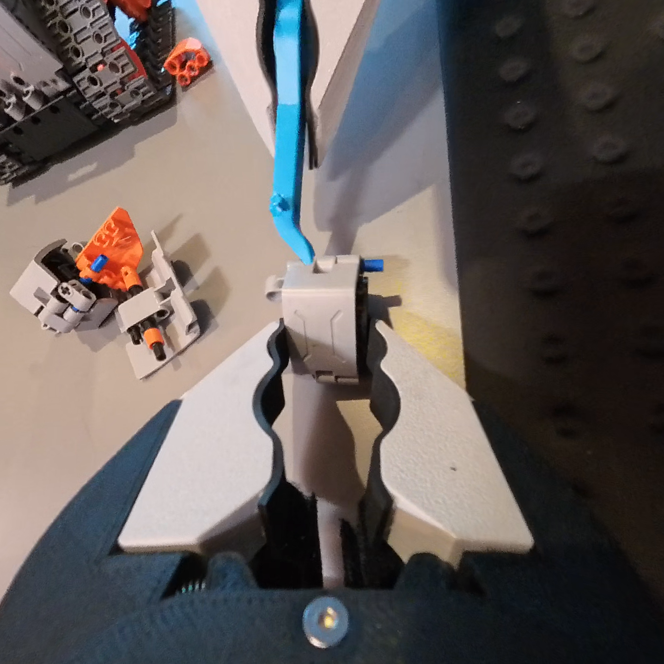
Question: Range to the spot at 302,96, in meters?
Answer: 0.138 meters

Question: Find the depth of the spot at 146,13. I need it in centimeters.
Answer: 28.2 centimeters

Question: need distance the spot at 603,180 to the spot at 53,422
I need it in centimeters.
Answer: 27.2 centimeters

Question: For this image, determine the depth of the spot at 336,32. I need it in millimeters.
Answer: 124 millimeters

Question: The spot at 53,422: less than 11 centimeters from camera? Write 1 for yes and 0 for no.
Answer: 0

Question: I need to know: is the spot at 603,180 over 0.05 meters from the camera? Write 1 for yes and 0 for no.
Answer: 1

